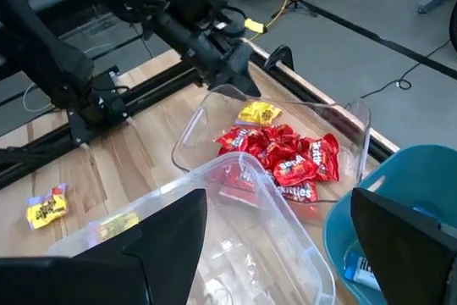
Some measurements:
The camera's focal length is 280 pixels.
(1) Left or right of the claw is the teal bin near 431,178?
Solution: Right.
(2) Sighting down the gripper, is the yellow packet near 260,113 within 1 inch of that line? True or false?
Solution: False.
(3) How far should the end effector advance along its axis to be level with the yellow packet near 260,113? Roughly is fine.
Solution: Approx. 17 inches.
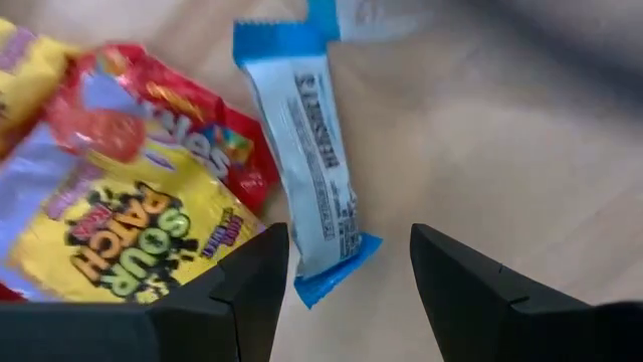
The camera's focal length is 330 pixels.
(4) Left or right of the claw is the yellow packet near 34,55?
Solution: Left.
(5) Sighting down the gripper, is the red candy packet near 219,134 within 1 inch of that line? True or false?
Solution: False.
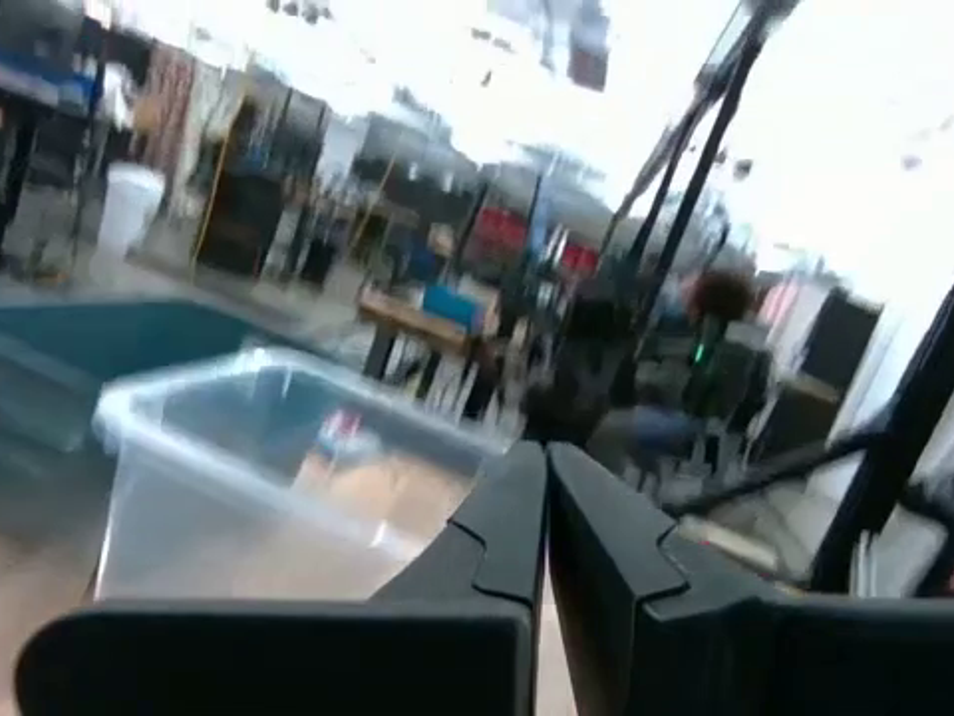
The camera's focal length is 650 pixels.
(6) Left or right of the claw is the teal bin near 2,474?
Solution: Left.
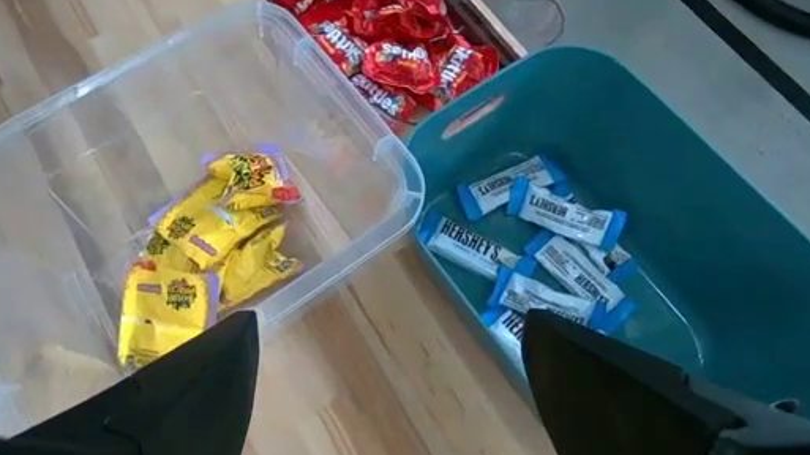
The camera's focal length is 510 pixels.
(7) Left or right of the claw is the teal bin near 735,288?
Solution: Right.
